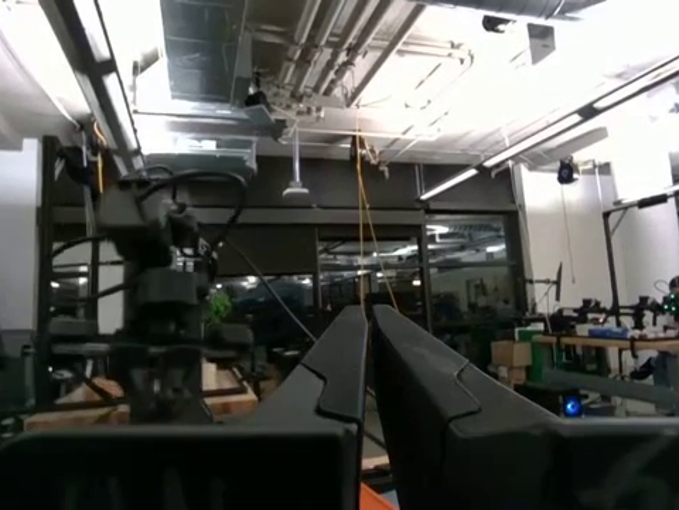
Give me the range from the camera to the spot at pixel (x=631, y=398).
300 centimeters

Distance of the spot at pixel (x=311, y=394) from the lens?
6 centimeters

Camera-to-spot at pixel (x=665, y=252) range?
390 centimeters

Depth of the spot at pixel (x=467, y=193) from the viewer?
545 centimeters

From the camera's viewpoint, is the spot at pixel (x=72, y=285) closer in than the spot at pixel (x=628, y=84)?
No

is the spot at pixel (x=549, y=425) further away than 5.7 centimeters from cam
No

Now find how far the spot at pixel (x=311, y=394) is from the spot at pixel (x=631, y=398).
362 centimeters

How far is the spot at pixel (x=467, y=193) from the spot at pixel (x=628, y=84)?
262 centimeters

